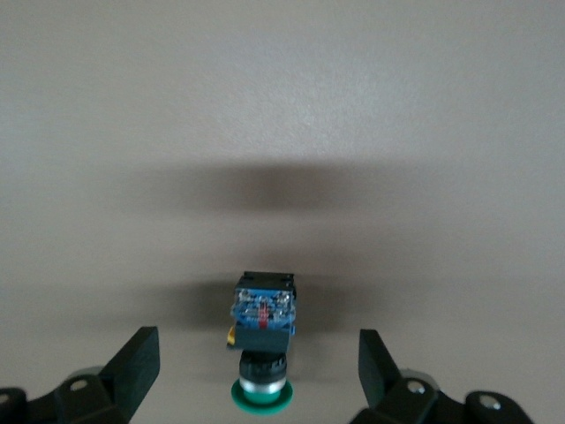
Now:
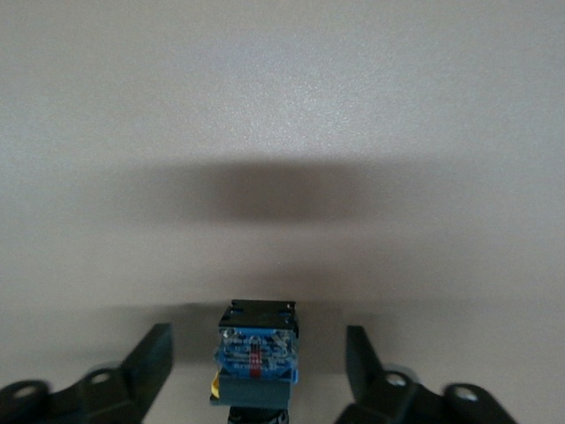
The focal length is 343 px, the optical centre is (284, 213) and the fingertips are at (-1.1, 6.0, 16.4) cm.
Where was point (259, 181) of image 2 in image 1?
[265, 179]
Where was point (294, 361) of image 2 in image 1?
[292, 316]
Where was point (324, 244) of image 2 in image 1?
[321, 229]
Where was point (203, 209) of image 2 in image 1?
[214, 203]
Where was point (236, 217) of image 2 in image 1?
[244, 208]
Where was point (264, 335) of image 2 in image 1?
[271, 295]
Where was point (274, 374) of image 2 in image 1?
[277, 325]
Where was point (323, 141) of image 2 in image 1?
[321, 148]
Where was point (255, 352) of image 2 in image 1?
[263, 308]
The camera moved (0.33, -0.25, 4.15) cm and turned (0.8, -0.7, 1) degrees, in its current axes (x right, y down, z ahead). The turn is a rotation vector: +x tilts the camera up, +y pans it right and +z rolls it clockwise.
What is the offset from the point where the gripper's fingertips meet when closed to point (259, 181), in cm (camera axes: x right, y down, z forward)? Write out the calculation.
In image 1: (265, 179)
Lens distortion: small, but the parallax is too slight for a reliable depth
Depth ≈ 16.1 cm
Right of the camera = (x - centre x) · depth / focal length = (259 - 284) · 16.1 / 343 = -1.2 cm
Down from the camera = (y - centre y) · depth / focal length = (181 - 213) · 16.1 / 343 = -1.5 cm
From the fingertips = (right, down, depth) - fingertips = (-1.2, -1.5, 16.1) - (-1.1, 6.0, 16.4) = (-0.1, -7.5, -0.3) cm
Between the fingers? no
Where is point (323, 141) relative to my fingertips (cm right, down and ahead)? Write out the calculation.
In image 1: (321, 148)
Lens distortion: small
Without the rotation = (321, 148) rotated by (-0.8, 0.7, -1) degrees = (324, 152)
Parallax in y = 152 - 141 = 11 px
Pixels from centre = 152 - 213 = -61 px
Depth = (focal length · move down - pixels from centre · move ahead) / parallax = (343 · (-0.25) - (-61) · 4.15) / 11 = (-85.75 - (-253.15)) / 11 = 167.4 / 11 = 15.2 cm
Right of the camera = (x - centre x) · depth / focal length = (323 - 284) · 15.2 / 343 = 1.7 cm
Down from the camera = (y - centre y) · depth / focal length = (141 - 213) · 15.2 / 343 = -3.2 cm
From the fingertips = (right, down, depth) - fingertips = (1.7, -3.2, 15.2) - (-1.1, 6.0, 16.4) = (2.8, -9.2, -1.2) cm
Between the fingers? no
